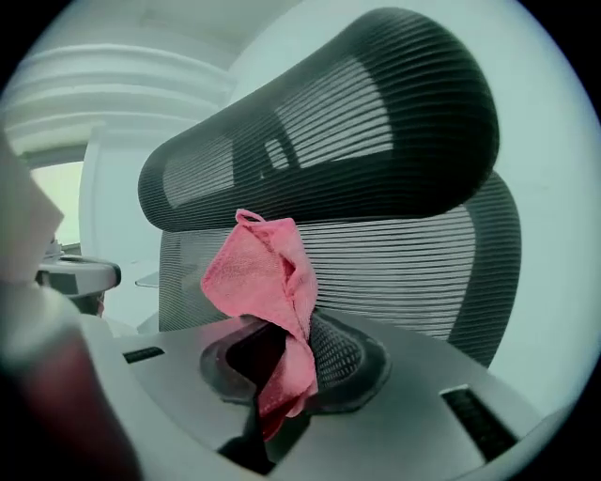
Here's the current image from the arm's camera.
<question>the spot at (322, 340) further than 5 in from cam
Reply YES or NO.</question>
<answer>NO</answer>
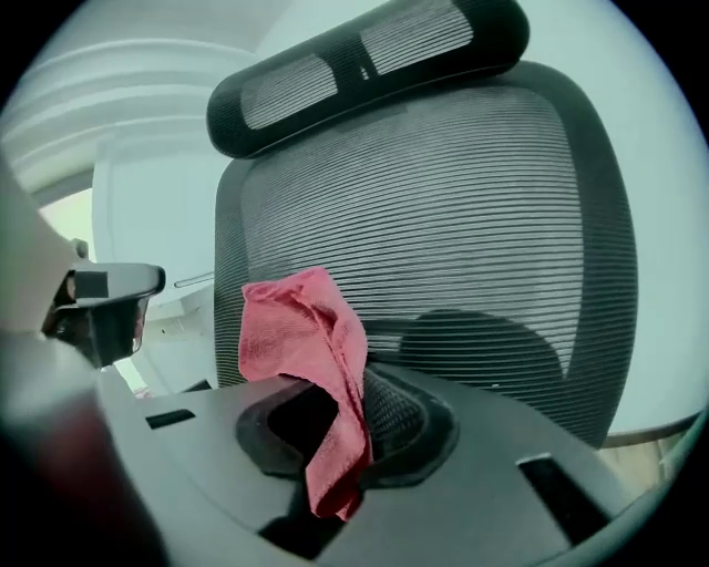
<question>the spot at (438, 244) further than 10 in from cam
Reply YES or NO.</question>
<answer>NO</answer>
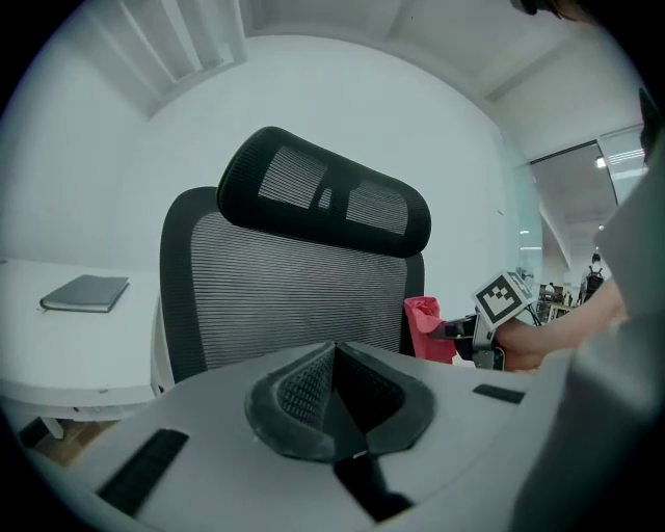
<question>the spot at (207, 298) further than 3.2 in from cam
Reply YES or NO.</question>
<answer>YES</answer>
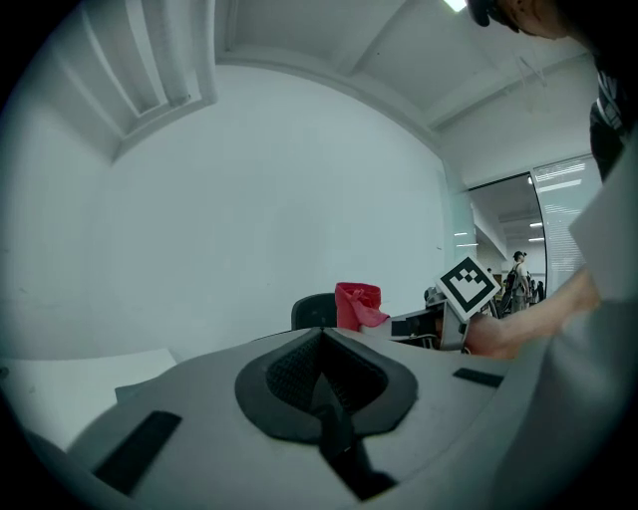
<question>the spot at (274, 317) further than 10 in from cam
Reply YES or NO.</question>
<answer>YES</answer>
